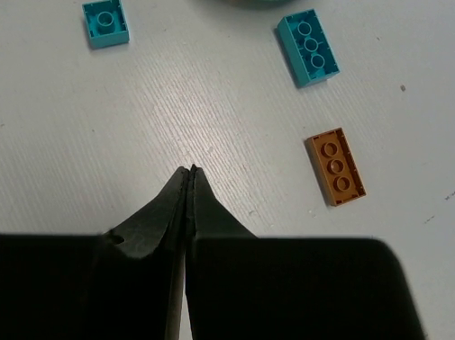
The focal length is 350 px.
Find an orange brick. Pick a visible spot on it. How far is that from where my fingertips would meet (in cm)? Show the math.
Where the fingertips would meet: at (189, 175), depth: about 14.9 cm
Orange brick: at (333, 160), depth: about 31.1 cm
Ahead = object depth - fingertip depth = 31.1 - 14.9 = 16.2 cm
Right of the fingertips: about 12.0 cm
Down from the fingertips: about 0.5 cm
Straight-line distance = sqrt(ahead^2 + right^2 + down^2) = sqrt(16.2^2 + 12.0^2 + 0.5^2) = 20.2 cm
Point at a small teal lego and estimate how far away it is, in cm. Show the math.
Pixel: (309, 52)
Edge pixels: (287, 54), (326, 40)
Span in the image = sqrt((326 - 287)^2 + (54 - 40)^2) = 41 px
True span: about 3.7 cm
Depth = focal length * true span / span in the image = 350 * 3.7 / 41 = 31.6 cm
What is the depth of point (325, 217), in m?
0.313
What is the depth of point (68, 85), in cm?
29.9
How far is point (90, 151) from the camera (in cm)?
29.2
